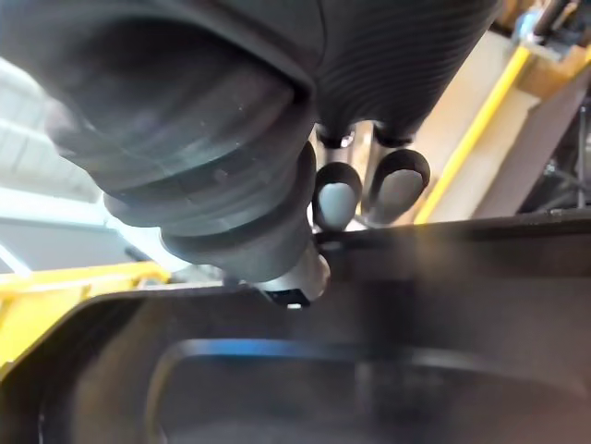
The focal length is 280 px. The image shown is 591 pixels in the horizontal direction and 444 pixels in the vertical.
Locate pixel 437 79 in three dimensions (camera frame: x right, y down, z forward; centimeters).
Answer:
(3.5, -3.6, 6.6)

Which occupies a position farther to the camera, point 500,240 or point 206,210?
point 500,240

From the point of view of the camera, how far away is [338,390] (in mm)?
132

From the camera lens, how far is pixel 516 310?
11.3 cm

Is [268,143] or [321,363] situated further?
[321,363]

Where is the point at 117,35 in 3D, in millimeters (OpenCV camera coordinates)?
(-24, -28, 39)

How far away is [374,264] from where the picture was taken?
12.7 centimetres

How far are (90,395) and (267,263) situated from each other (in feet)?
0.575

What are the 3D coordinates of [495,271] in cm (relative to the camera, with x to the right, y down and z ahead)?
(8.4, 1.5, 11.3)

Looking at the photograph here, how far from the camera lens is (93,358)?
173mm

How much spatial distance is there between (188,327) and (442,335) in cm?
13.2

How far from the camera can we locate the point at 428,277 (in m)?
0.121

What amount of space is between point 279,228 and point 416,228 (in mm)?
79

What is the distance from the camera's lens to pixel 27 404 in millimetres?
168

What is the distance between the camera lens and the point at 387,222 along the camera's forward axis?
0.129 meters

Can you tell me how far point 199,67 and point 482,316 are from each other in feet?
0.437

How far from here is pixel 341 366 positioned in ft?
0.439

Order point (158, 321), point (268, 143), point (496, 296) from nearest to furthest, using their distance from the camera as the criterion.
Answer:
point (268, 143) < point (496, 296) < point (158, 321)

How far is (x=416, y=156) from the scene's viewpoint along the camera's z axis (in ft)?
0.316

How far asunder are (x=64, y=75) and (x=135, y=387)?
0.604 ft

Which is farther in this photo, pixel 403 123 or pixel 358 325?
pixel 358 325

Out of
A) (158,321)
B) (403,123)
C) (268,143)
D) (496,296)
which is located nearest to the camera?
(268,143)

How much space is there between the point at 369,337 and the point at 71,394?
18.3 centimetres
